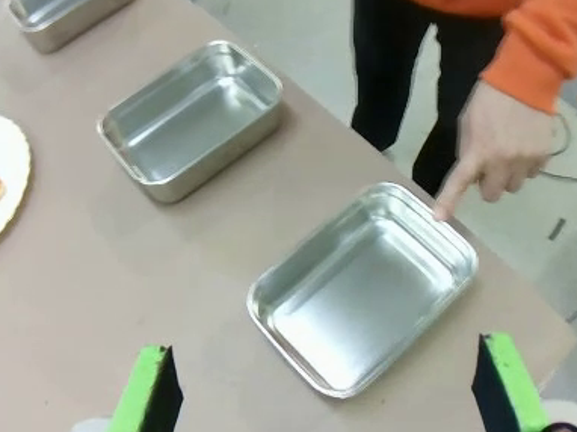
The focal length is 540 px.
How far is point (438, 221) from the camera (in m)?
0.48
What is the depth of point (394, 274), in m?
0.52
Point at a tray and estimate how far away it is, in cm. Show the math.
Location: (373, 278)
Edges: (285, 358), (434, 220)
Size in pixels = √((434 − 285)² + (358 − 220)²) = 203 px
Physical size ≈ 18.5 cm
Distance = focal length × physical size ÷ size in pixels = 540 × 18.5 ÷ 203 = 49.2 cm
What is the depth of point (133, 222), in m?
0.56
